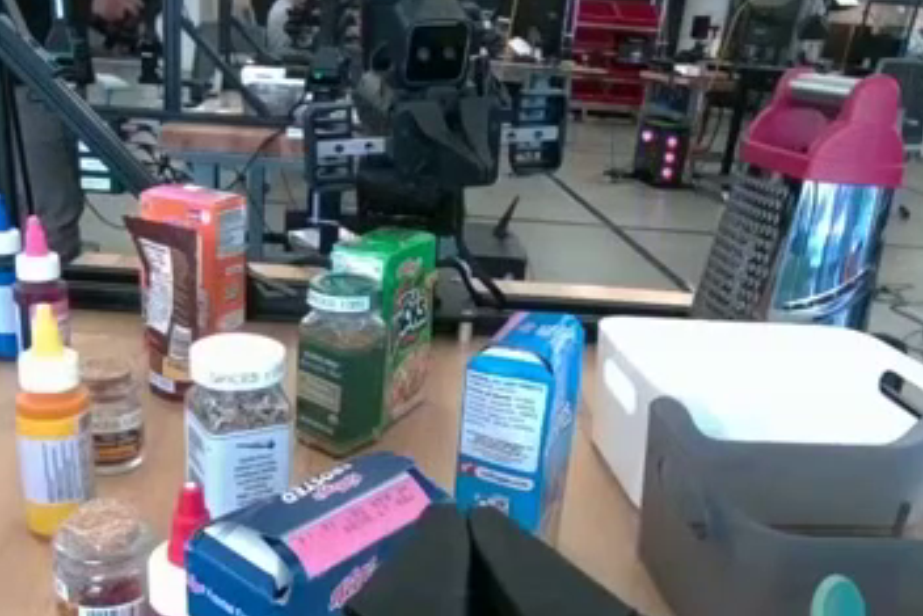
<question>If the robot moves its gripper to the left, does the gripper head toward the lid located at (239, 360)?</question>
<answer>yes</answer>
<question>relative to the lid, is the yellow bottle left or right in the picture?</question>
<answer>left</answer>
